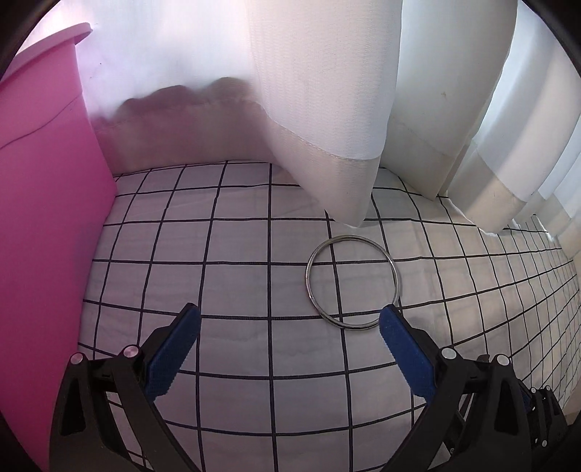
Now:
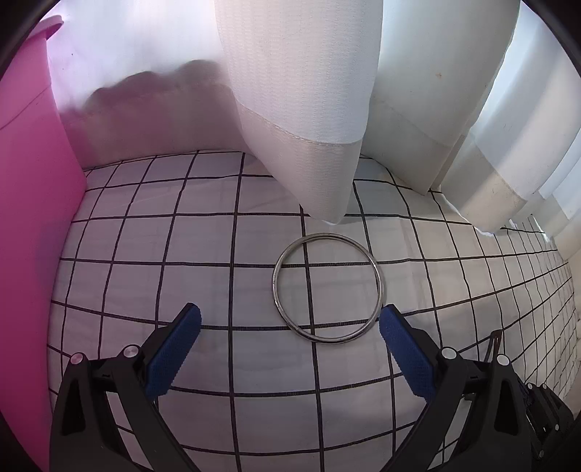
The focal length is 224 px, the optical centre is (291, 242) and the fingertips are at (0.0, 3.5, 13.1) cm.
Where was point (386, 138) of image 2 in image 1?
[399, 151]
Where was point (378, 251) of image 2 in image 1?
[394, 250]
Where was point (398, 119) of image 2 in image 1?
[409, 134]
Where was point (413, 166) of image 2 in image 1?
[423, 175]
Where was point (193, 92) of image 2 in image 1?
[223, 107]
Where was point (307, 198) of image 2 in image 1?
[331, 205]
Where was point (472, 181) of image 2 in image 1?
[475, 186]
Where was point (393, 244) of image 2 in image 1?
[406, 244]
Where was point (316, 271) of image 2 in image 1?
[342, 268]
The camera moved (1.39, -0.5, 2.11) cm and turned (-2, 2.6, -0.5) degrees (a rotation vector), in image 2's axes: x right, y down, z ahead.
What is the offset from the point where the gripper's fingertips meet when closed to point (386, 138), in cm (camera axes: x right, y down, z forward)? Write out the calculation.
Match in image 1: (399, 151)
Lens distortion: too large to triangulate
Depth by eye ≈ 17.4 cm
Right of the camera ≈ 8.7 cm
Down from the camera ≈ -9.5 cm
Offset = (right, down, depth) − fingertips = (8.7, -9.5, 17.4) − (0.0, 3.5, 13.1) = (8.7, -13.0, 4.3) cm
Between the fingers? no
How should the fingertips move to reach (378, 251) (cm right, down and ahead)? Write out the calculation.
Match in image 1: (394, 250)
Lens distortion: small
Corrected for the turn = (394, 250) rotated by (2, -2.6, 0.5) degrees = (382, 243)
Disparity in y = 243 − 251 = -8 px, too small to triangulate
Depth by eye ≈ 15.2 cm
Right of the camera ≈ 6.3 cm
Down from the camera ≈ 0.6 cm
Offset = (right, down, depth) − fingertips = (6.3, 0.6, 15.2) − (0.0, 3.5, 13.1) = (6.3, -2.9, 2.1) cm
Between the fingers? no
